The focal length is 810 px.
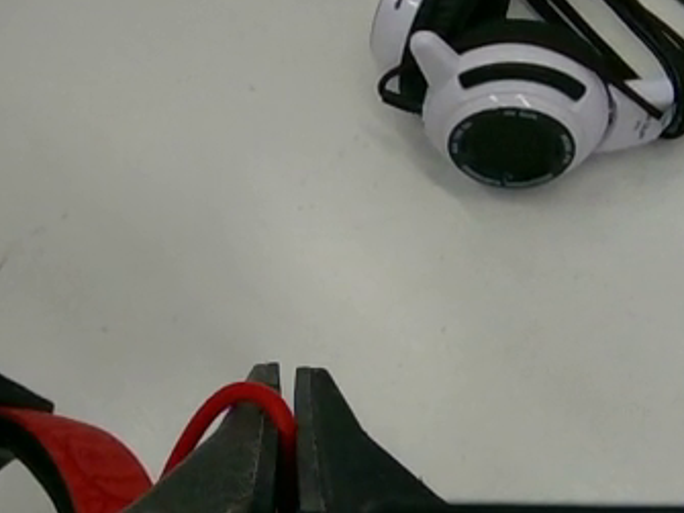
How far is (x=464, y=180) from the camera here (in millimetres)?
487

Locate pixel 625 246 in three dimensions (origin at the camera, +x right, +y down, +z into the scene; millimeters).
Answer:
(156, -6, 453)

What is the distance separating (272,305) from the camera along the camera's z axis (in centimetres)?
47.9

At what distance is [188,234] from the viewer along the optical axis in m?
0.51

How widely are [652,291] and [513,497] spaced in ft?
0.44

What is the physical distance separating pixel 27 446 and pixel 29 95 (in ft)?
1.25

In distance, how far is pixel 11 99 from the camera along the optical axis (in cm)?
58.2

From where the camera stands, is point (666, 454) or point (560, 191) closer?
point (666, 454)

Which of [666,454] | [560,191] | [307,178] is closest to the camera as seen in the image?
[666,454]

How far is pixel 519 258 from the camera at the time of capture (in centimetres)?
46.2

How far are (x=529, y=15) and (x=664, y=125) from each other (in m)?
0.13

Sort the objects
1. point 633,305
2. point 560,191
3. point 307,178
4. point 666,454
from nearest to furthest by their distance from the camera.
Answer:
point 666,454 → point 633,305 → point 560,191 → point 307,178

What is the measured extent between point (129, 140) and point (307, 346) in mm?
200

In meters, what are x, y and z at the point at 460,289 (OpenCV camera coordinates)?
(0.066, 0.018, 0.461)

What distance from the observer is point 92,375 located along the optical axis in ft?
1.58

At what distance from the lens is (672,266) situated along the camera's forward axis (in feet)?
1.46

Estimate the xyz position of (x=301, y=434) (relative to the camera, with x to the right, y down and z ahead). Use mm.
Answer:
(-5, 23, 105)

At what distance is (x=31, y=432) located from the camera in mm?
268

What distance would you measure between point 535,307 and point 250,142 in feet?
0.69

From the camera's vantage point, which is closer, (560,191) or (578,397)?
(578,397)

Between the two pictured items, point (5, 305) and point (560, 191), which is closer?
point (560, 191)

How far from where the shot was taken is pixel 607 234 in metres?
0.46

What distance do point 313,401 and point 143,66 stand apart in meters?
0.50
